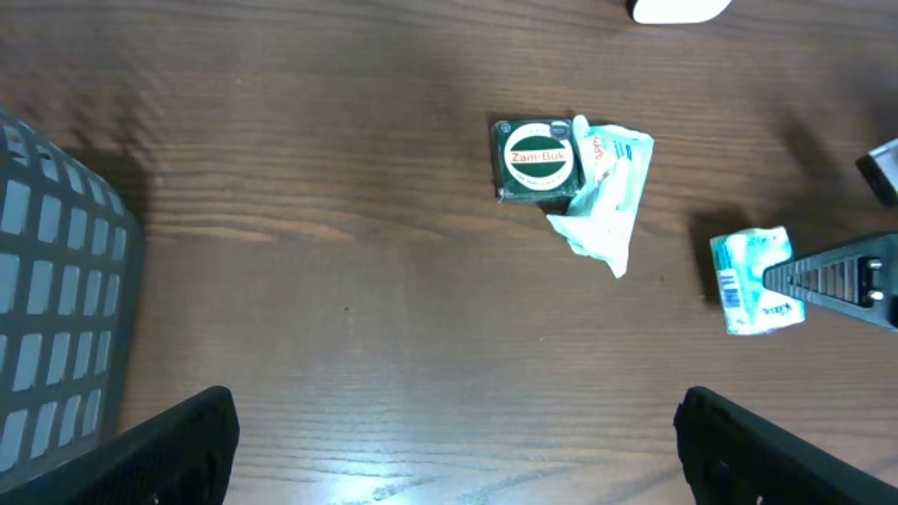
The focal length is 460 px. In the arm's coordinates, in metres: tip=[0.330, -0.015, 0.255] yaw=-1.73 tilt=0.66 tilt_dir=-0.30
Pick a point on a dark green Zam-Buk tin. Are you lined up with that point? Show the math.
Dark green Zam-Buk tin: pixel (538, 166)
Going straight down, the gripper lands at: (413, 361)
Error right in the image ≈ 0.094 m
Error up in the image ≈ 0.153 m
Image right, in the arm's axes = (cos(yaw), sin(yaw)) = (cos(-1.73), sin(-1.73)) = (-0.159, -0.987)
Image up, in the arm's axes = (-sin(yaw), cos(yaw)) = (0.987, -0.159)
Move = error right · image right + error up · image up = 0.094 · (-0.159, -0.987) + 0.153 · (0.987, -0.159) = (0.136, -0.117) m
Goal = tip + move = (0.330, -0.015) + (0.136, -0.117) = (0.466, -0.132) m
Length of the move = √(0.136² + (-0.117)²) = 0.179 m
Lined up (within 0.02 m)? 0.179 ≥ 0.02, so no
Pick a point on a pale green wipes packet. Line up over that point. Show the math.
Pale green wipes packet: pixel (762, 310)
Going straight down, the gripper lands at: (413, 361)
Error right in the image ≈ 0.269 m
Error up in the image ≈ 0.041 m
Image right, in the arm's axes = (cos(yaw), sin(yaw)) = (cos(-1.73), sin(-1.73)) = (-0.159, -0.987)
Image up, in the arm's axes = (-sin(yaw), cos(yaw)) = (0.987, -0.159)
Move = error right · image right + error up · image up = 0.269 · (-0.159, -0.987) + 0.041 · (0.987, -0.159) = (-0.002, -0.272) m
Goal = tip + move = (0.330, -0.015) + (-0.002, -0.272) = (0.328, -0.287) m
Length of the move = √((-0.002)² + (-0.272)²) = 0.272 m
Lined up before moving (within 0.02 m)? 0.272 ≥ 0.02, so no
